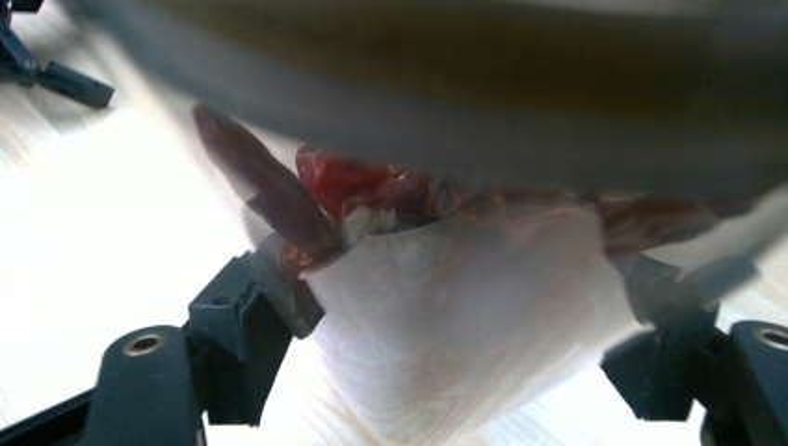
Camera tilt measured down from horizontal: 59°
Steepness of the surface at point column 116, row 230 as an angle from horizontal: 0°
